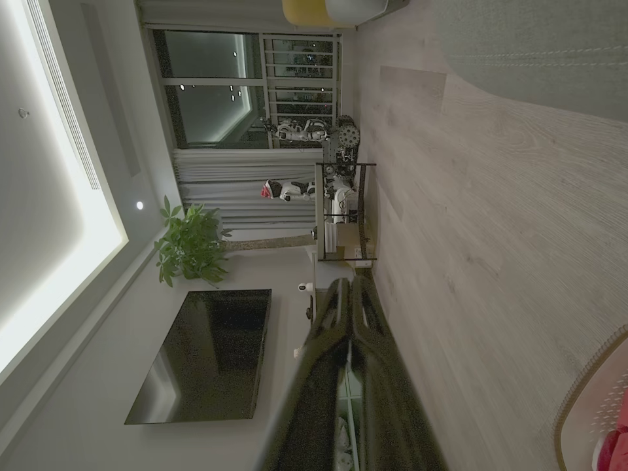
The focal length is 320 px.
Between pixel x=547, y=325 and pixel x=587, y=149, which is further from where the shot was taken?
pixel x=547, y=325
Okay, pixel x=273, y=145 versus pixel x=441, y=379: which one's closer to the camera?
pixel x=441, y=379
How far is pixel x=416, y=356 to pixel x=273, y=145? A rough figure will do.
3.2 m
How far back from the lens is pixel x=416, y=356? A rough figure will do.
1.6 m
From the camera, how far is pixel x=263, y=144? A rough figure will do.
4.2 m
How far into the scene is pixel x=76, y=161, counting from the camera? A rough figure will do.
3.2 m
